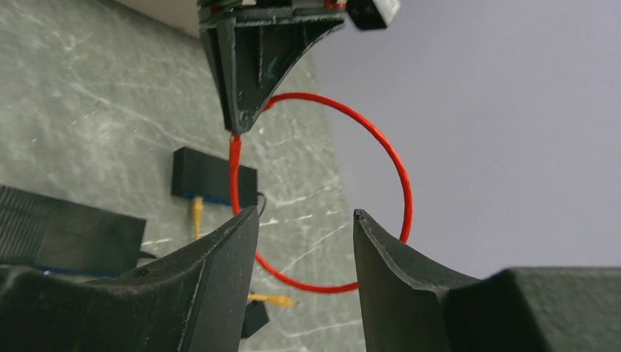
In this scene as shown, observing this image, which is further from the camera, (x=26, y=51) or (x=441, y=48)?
(x=441, y=48)

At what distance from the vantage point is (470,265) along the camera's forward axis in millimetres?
660

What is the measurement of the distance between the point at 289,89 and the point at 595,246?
2.183 feet

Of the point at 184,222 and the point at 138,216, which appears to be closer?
the point at 138,216

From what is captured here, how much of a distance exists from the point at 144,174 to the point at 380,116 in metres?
0.549

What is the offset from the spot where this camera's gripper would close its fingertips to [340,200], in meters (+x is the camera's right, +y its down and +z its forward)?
(0.066, 0.047, 0.655)

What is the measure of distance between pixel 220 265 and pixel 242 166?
17.44 inches

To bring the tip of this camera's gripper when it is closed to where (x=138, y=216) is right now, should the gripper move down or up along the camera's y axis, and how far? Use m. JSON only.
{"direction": "down", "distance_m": 0.034}

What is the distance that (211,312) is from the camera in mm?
83

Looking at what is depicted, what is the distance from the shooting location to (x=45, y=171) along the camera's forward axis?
32.7 cm

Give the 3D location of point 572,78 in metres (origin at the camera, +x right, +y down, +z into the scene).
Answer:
(0.456, -0.171, 0.559)

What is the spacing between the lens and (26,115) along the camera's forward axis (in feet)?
1.075

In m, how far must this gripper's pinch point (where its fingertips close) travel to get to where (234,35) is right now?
0.139

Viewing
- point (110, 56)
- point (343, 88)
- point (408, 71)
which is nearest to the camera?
point (110, 56)

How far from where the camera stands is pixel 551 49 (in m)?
0.579

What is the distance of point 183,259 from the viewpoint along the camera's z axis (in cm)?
8.5

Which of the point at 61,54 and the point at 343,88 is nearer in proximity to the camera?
the point at 61,54

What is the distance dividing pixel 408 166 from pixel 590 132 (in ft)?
1.084

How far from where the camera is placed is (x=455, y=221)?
678 millimetres

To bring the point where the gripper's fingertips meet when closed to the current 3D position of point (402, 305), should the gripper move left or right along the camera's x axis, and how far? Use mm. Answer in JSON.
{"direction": "right", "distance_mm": 23}

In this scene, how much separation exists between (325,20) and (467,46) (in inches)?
21.66

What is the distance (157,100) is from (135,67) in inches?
2.02

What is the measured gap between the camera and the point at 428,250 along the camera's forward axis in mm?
711

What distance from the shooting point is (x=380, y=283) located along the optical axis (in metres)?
0.082

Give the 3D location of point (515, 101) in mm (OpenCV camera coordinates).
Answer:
(388, -142, 615)

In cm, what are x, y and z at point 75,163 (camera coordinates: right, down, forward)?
(-27.0, -1.2, 35.2)

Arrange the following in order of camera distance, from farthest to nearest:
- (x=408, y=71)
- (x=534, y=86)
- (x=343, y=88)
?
(x=343, y=88) > (x=408, y=71) > (x=534, y=86)
